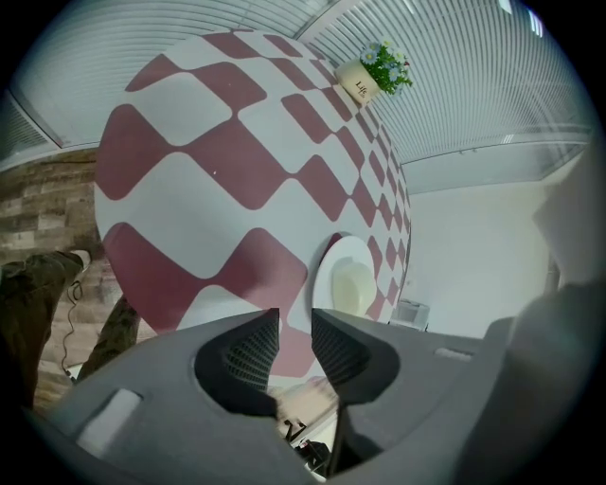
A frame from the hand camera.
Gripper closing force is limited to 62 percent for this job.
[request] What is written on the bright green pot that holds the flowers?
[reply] The flower pot is cream-coloured, not bright green, and the word on it looks like "Life".
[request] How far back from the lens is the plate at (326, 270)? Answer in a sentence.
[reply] The plate at (326, 270) lies at roughly 17.0 centimeters from the camera.
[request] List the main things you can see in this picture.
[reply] Patterned table, plate, cream-coloured object, potted flowers, blinds, gripper, person's legs
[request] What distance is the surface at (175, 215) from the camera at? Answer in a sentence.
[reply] Relative to the camera, the surface at (175, 215) sits at a depth of 8.5 centimeters.
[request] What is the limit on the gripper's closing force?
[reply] 62 percent
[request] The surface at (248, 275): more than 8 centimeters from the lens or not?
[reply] yes
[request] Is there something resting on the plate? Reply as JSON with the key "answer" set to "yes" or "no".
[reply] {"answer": "yes"}
